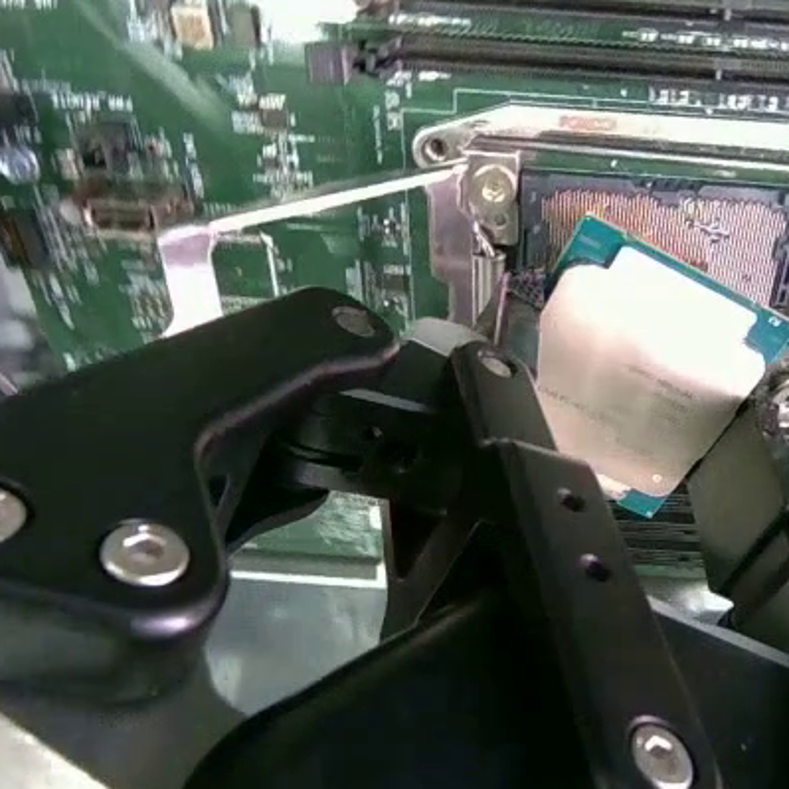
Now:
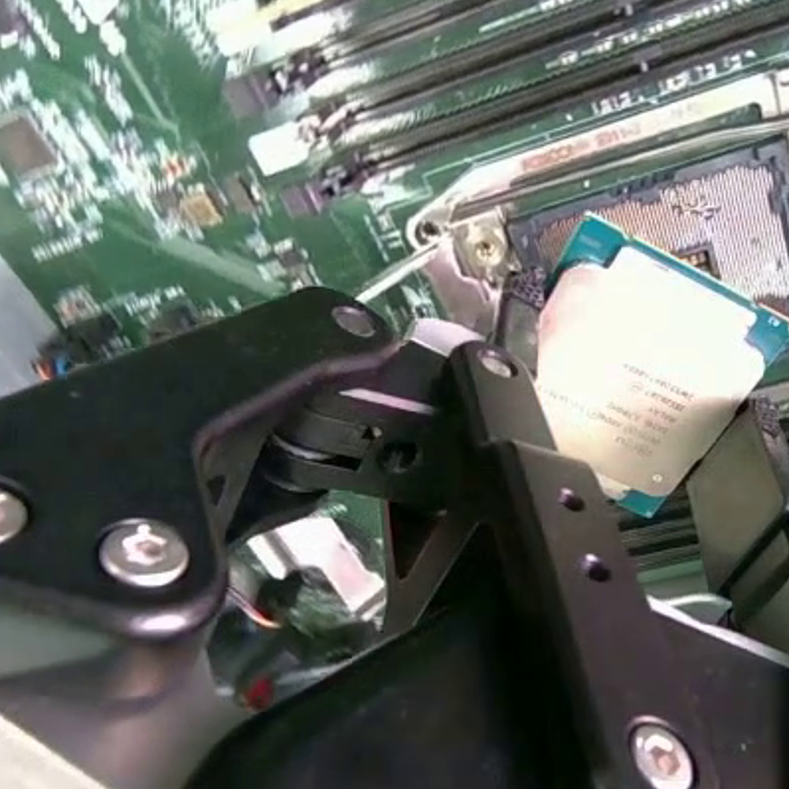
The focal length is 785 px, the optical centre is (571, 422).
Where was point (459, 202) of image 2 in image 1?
[482, 132]
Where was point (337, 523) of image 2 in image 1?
hidden
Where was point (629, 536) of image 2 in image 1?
hidden
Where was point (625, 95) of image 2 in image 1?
[685, 94]
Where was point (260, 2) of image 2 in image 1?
out of view
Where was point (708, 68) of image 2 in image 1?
[771, 101]
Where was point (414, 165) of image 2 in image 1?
[450, 75]
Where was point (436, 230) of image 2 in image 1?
[444, 150]
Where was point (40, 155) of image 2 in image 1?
out of view
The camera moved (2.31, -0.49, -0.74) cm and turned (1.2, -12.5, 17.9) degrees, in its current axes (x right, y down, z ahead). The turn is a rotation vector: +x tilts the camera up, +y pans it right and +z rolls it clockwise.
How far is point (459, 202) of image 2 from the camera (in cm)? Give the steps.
In image 1: (482, 132)
Lens distortion: small
With the camera's turn undone = (482, 132) rotated by (-1.2, 12.5, -17.9) degrees = (570, 168)
Shift in x = 570 - 459 = 111 px
Pixels from centre = 570 - 571 = -1 px
Depth = (focal length * move right - pixels from centre * move ahead) / shift = (785 * 2.31 - (-1) * (-0.74)) / 111 = (1813.35 - 0.74) / 111 = 1812.61 / 111 = 16.3 cm
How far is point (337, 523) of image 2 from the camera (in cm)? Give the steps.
In image 1: hidden, so can't triangulate
Depth by eye ≈ 21.9 cm
